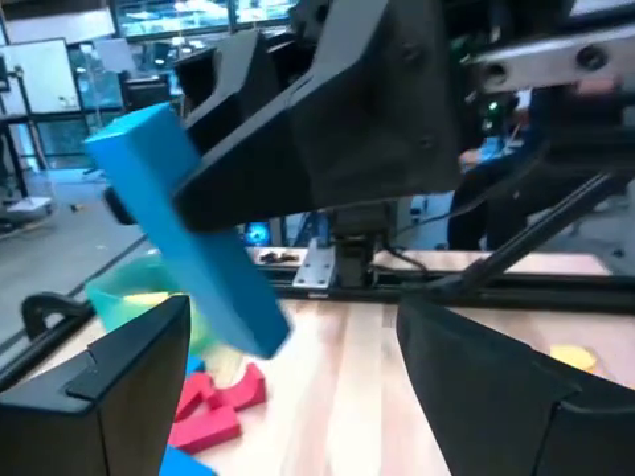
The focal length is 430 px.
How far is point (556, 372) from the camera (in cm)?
6.6
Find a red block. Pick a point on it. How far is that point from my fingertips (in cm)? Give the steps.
Where the fingertips would meet: pixel (297, 317), depth: about 11.0 cm
Red block: pixel (211, 429), depth: about 38.5 cm
Forward = object depth - fingertip depth = 38.5 - 11.0 = 27.5 cm
Right of the fingertips: about -5.2 cm
Down from the fingertips: about 15.0 cm
Total distance = sqrt(forward^2 + right^2 + down^2) = sqrt(27.5^2 + (-5.2)^2 + 15.0^2) = 31.8 cm
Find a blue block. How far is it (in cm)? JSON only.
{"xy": [143, 152], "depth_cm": 10.6}
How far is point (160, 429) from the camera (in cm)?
8.3
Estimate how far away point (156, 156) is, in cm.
10.7
